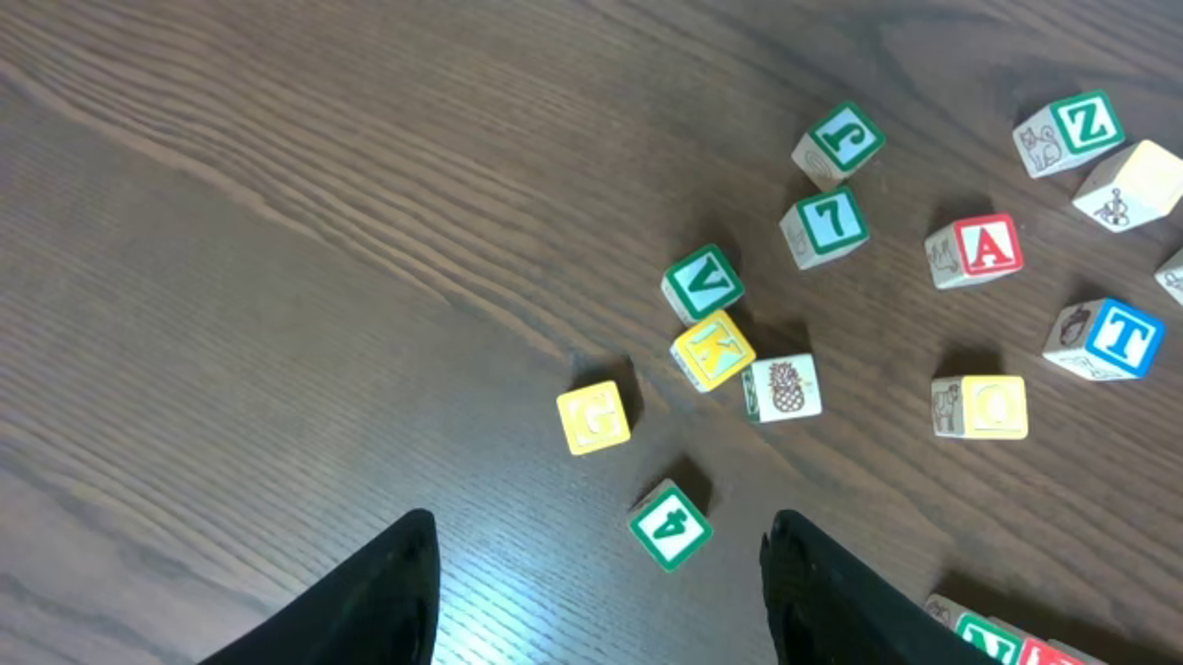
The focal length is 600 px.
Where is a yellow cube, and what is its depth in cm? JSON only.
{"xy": [592, 416], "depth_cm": 29.2}
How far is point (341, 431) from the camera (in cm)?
32.7
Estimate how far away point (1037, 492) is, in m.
0.308
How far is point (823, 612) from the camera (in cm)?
7.3
